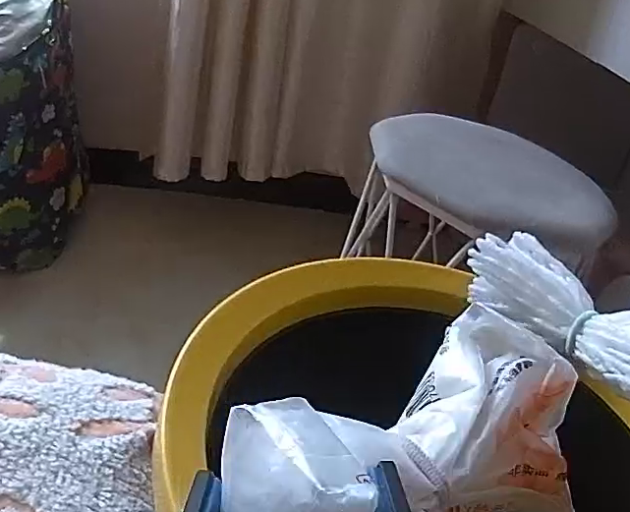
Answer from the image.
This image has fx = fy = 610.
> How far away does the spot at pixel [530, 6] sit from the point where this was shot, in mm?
1078 millimeters
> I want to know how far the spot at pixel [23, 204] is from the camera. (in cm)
101.2 centimeters
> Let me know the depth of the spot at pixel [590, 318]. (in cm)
24.5 centimeters
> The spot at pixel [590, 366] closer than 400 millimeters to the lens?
yes
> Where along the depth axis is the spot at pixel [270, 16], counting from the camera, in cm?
109.3 centimeters
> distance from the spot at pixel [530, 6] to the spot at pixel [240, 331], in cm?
107.8 centimeters
